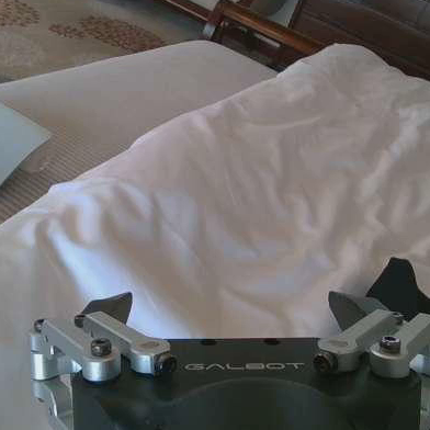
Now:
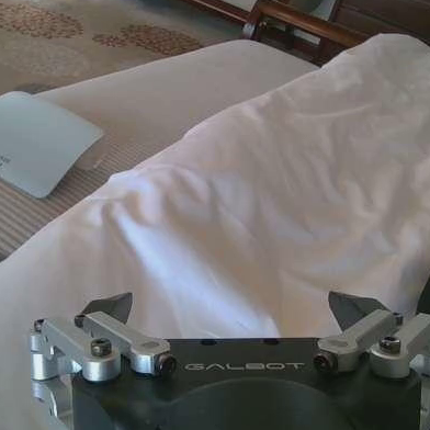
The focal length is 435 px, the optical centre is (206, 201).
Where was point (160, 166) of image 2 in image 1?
[102, 180]
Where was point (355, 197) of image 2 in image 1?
[301, 213]
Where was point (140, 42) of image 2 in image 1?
[99, 34]
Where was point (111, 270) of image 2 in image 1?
[42, 293]
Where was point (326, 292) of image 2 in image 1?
[266, 311]
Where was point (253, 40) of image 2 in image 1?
[213, 40]
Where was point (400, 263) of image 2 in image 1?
[339, 282]
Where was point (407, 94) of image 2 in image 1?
[357, 107]
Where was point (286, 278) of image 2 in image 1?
[227, 296]
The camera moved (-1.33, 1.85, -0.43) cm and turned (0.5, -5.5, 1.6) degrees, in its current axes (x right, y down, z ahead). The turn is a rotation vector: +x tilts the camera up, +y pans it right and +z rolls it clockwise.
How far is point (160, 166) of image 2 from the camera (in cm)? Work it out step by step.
Match in image 1: (102, 180)
Lens distortion: small
Without the rotation = (102, 180) rotated by (-0.5, 5.5, -1.6) degrees = (145, 186)
Disparity in y = 186 − 166 = 20 px
Pixels from centre = 186 − 201 = -15 px
Depth = (focal length × move down − pixels from centre × move ahead) / disparity = (435 × 1.85 − (-15) × (-0.43)) / 20 = (804.75 − 6.45) / 20 = 798.3 / 20 = 39.9 cm
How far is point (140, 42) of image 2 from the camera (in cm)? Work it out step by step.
Match in image 1: (99, 34)
Lens distortion: small
Without the rotation = (99, 34) rotated by (-0.5, 5.5, -1.6) degrees = (138, 44)
Disparity in x = 138 − 140 = -2 px, too small to triangulate
Depth by eye ≈ 259.4 cm
